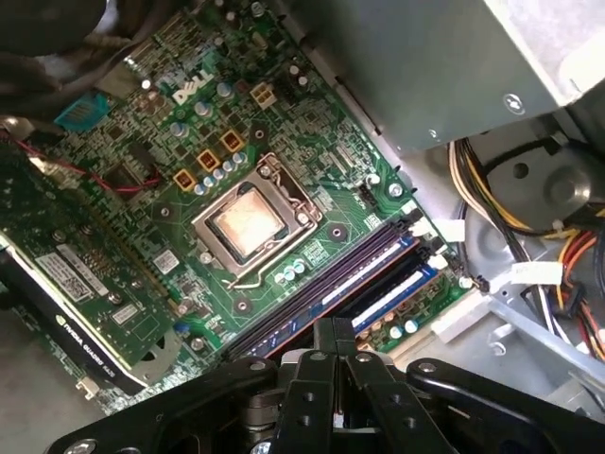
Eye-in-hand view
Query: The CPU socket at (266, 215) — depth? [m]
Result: 0.223
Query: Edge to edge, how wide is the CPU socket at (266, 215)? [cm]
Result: 6.7
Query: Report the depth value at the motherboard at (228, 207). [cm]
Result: 22.3
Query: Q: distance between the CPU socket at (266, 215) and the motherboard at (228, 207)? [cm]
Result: 2.3
